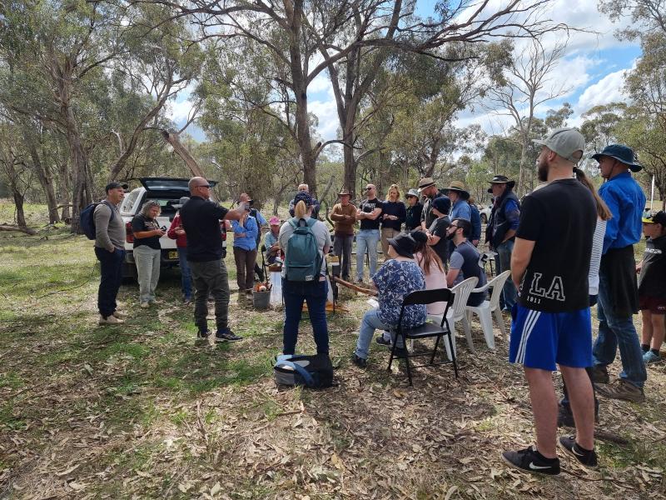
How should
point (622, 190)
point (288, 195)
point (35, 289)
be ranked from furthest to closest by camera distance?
point (288, 195) → point (35, 289) → point (622, 190)

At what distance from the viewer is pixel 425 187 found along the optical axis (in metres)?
6.17

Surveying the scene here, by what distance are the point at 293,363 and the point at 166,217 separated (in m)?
4.58

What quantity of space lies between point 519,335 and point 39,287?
330 inches

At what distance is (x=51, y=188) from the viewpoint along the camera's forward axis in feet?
88.0

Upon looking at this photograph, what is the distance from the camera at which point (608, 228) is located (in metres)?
3.06

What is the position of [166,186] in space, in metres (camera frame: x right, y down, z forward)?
(-3.07, -1.18, 7.27)

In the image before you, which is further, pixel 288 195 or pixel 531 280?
pixel 288 195

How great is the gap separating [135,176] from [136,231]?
28228 mm

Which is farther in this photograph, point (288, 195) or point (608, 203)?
point (288, 195)

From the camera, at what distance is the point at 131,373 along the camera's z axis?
3.86 meters

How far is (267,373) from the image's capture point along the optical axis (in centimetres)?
385

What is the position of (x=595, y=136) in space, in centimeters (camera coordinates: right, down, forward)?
(2546, -1102, 3812)

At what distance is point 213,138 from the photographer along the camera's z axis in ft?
96.3

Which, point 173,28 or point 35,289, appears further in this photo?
point 173,28

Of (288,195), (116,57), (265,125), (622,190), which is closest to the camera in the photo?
(622,190)

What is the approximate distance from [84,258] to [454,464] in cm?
1156

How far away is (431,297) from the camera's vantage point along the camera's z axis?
344 centimetres

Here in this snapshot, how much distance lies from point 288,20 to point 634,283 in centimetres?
951

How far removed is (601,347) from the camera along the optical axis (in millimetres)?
3482

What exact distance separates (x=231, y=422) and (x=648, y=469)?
2.80 metres

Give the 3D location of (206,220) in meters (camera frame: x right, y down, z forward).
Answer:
(-1.43, -0.34, 4.46)

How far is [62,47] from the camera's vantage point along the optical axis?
17328 millimetres
